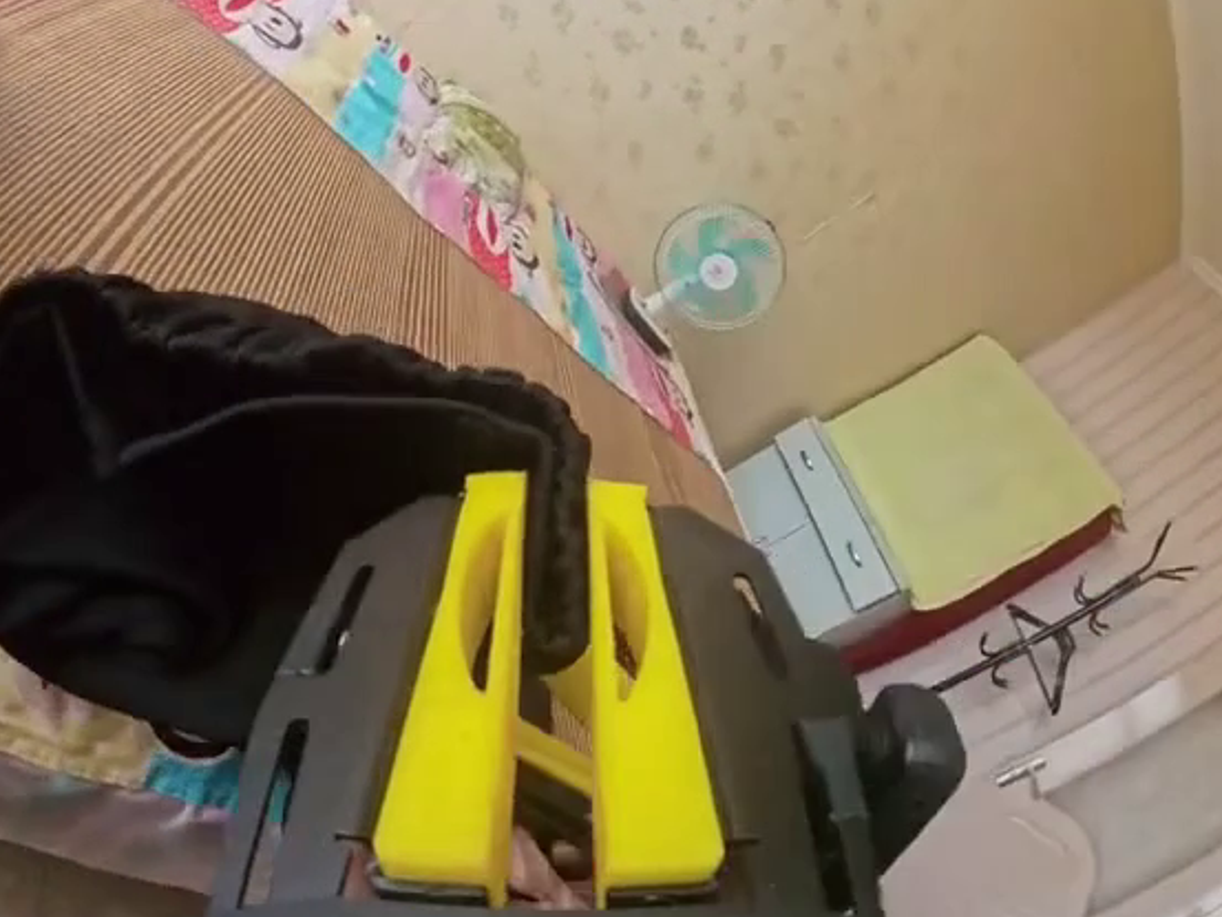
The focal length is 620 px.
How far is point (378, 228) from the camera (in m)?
0.85
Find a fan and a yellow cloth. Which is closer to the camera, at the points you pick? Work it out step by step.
Fan: at (714, 266), depth ≈ 176.6 cm
Yellow cloth: at (966, 465), depth ≈ 230.8 cm
Comparison: 176.6 < 230.8
Answer: fan
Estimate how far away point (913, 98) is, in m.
1.66
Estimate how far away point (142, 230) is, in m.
0.47
